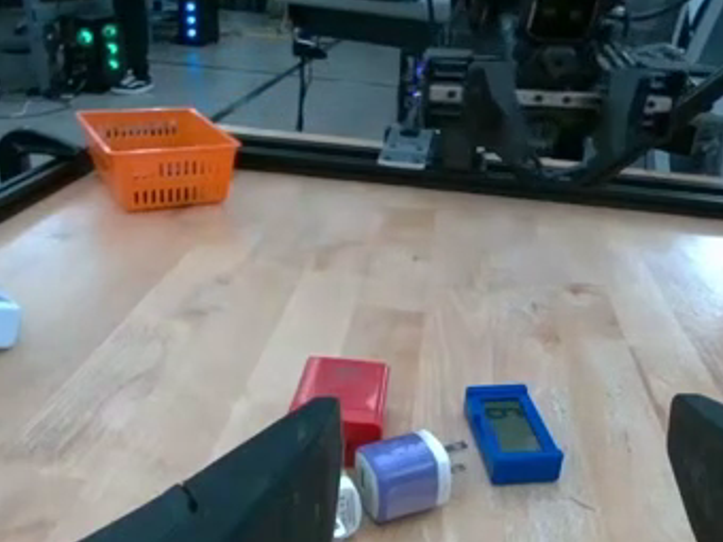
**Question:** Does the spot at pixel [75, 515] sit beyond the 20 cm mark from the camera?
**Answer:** Yes.

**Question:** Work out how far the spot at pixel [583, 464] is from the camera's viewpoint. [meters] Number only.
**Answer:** 0.341

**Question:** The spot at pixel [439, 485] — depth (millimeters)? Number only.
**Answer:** 302

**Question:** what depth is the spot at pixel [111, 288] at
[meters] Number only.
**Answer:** 0.502

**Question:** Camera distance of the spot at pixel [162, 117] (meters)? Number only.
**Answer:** 0.743

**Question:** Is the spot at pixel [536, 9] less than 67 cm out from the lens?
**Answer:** Yes.

